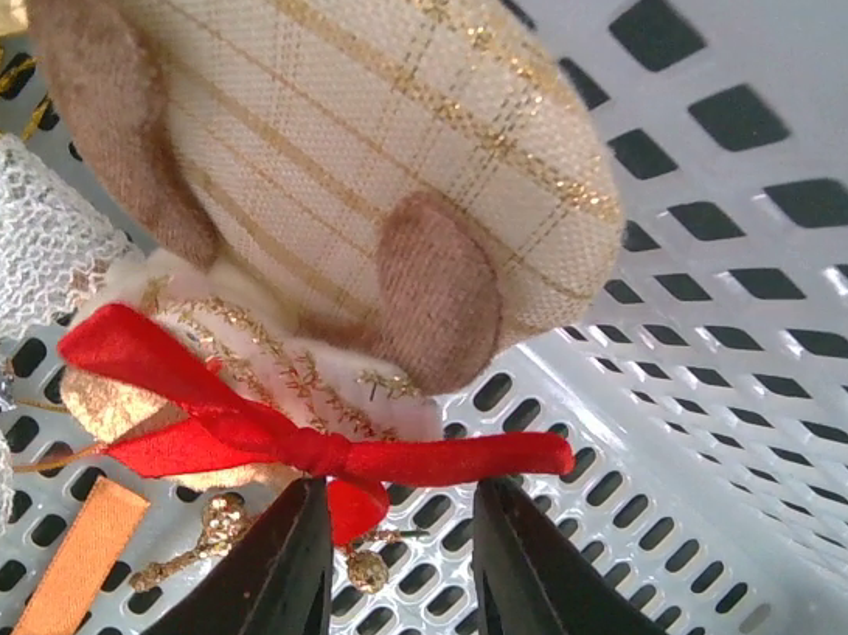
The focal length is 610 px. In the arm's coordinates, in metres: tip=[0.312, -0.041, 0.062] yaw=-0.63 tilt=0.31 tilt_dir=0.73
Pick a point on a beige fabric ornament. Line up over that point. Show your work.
Beige fabric ornament: pixel (347, 140)
Where the gripper would land: (402, 493)
Gap right in the picture ≈ -0.008 m
Gap up in the picture ≈ 0.055 m
Picture right, in the arm's axes = (cos(yaw), sin(yaw)) = (cos(-0.63), sin(-0.63)) = (0.808, -0.589)
Picture up, in the arm's axes = (-sin(yaw), cos(yaw)) = (0.589, 0.808)
Move = gap right × picture right + gap up × picture up = -0.008 × (0.808, -0.589) + 0.055 × (0.589, 0.808) = (0.026, 0.049) m
Goal = tip + move = (0.312, -0.041) + (0.026, 0.049) = (0.338, 0.008) m
Distance to move = √(0.026² + 0.049²) = 0.055 m
Lined up before the move (within 0.02 m)? 0.055 ≥ 0.02, so no
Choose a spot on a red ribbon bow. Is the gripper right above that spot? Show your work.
Red ribbon bow: pixel (283, 429)
Where the gripper would land: (402, 493)
Gap right in the picture ≈ -0.019 m
Gap up in the picture ≈ 0.014 m
Picture right, in the arm's axes = (cos(yaw), sin(yaw)) = (cos(-0.63), sin(-0.63)) = (0.808, -0.589)
Picture up, in the arm's axes = (-sin(yaw), cos(yaw)) = (0.589, 0.808)
Move = gap right × picture right + gap up × picture up = -0.019 × (0.808, -0.589) + 0.014 × (0.589, 0.808) = (-0.007, 0.023) m
Goal = tip + move = (0.312, -0.041) + (-0.007, 0.023) = (0.305, -0.018) m
Distance to move = √((-0.007)² + 0.023²) = 0.024 m
Lined up (within 0.02 m)? 0.024 ≥ 0.02, so no
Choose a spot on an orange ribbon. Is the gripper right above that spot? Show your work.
Orange ribbon: pixel (66, 575)
Where the gripper would land: (402, 493)
Gap right in the picture ≈ -0.077 m
Gap up in the picture ≈ -0.039 m
Picture right, in the arm's axes = (cos(yaw), sin(yaw)) = (cos(-0.63), sin(-0.63)) = (0.808, -0.589)
Picture up, in the arm's axes = (-sin(yaw), cos(yaw)) = (0.589, 0.808)
Move = gap right × picture right + gap up × picture up = -0.077 × (0.808, -0.589) + (-0.039) × (0.589, 0.808) = (-0.085, 0.014) m
Goal = tip + move = (0.312, -0.041) + (-0.085, 0.014) = (0.227, -0.027) m
Distance to move = √((-0.085)² + 0.014²) = 0.086 m
Lined up (within 0.02 m)? 0.086 ≥ 0.02, so no
